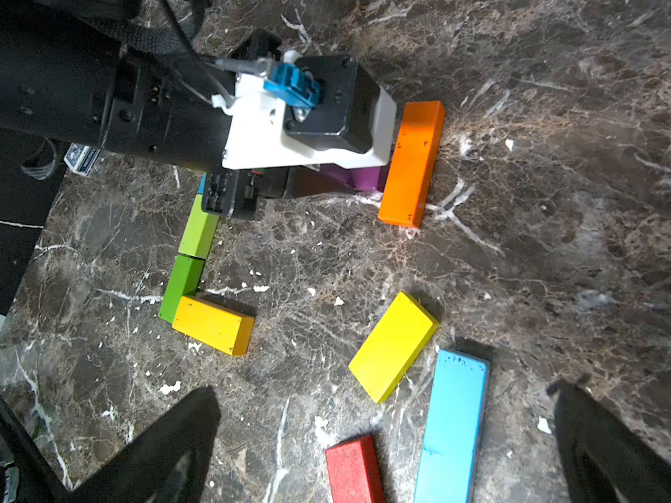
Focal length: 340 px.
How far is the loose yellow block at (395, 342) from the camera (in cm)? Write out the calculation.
Actual size ≈ 6.3 cm
Edges: (363, 388), (421, 306)
Size in the image = sqrt((421 - 363)^2 + (388 - 306)^2) = 100 px
Distance from the camera = focal length * actual size / size in the image = 340 * 6.3 / 100 = 21.4 cm
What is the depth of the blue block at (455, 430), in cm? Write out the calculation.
Actual size ≈ 3.0 cm
Edges: (426, 425), (479, 434)
Size in the image = sqrt((479 - 426)^2 + (434 - 425)^2) = 54 px
Distance from the camera = focal length * actual size / size in the image = 340 * 3.0 / 54 = 18.9 cm
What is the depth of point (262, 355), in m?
0.28
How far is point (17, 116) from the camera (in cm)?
14.1
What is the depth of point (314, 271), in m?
0.28
